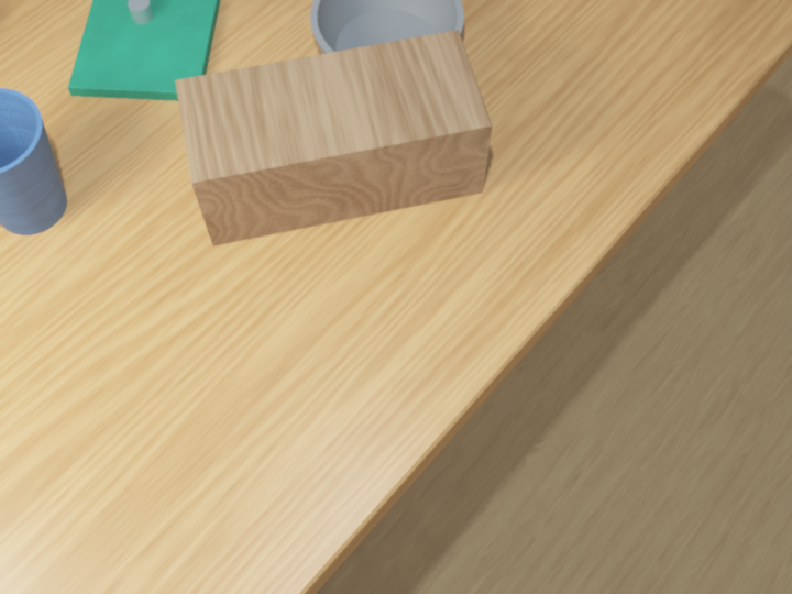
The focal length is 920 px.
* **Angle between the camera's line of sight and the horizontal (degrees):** 62°
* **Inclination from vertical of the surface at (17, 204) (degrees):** 7°
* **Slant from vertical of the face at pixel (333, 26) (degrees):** 26°
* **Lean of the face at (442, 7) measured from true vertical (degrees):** 19°
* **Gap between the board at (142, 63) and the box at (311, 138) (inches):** 1.7 in
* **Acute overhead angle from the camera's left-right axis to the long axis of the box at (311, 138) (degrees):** 13°
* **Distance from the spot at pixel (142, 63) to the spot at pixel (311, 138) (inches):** 7.4 in
